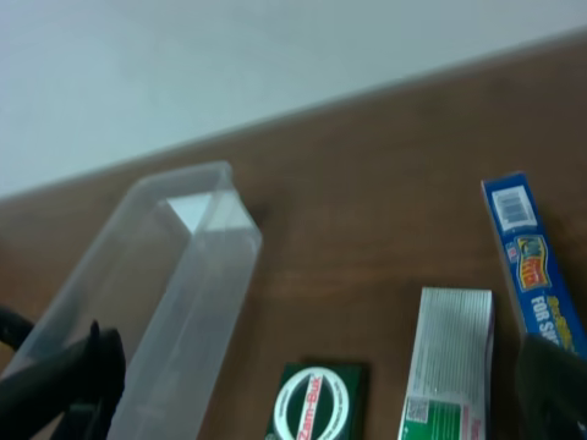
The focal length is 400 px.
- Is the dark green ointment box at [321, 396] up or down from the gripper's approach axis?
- You'd move down.
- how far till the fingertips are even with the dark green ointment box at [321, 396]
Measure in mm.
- 126 mm along the approach axis.
